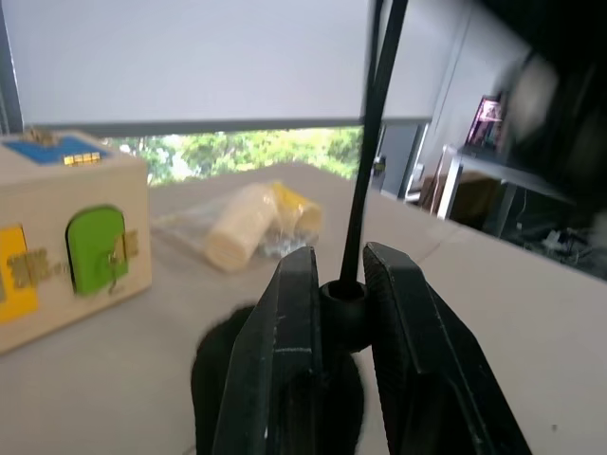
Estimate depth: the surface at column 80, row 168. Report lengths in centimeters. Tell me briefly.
Estimated at 25.2 centimeters.
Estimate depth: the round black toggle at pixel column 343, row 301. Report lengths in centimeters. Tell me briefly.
Somewhere near 8.4 centimeters.
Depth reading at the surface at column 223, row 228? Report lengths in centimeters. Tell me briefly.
Somewhere near 35.5 centimeters.
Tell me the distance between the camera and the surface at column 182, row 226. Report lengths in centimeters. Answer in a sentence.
It's about 38.5 centimeters away.
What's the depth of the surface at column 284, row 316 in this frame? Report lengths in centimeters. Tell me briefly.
Somewhere near 6.8 centimeters.
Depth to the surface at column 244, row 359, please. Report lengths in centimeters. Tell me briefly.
About 6.4 centimeters from the camera.
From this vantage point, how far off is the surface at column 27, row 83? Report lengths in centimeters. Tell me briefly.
Around 50.7 centimeters.
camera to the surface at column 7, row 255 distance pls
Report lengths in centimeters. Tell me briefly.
Close to 22.6 centimeters.
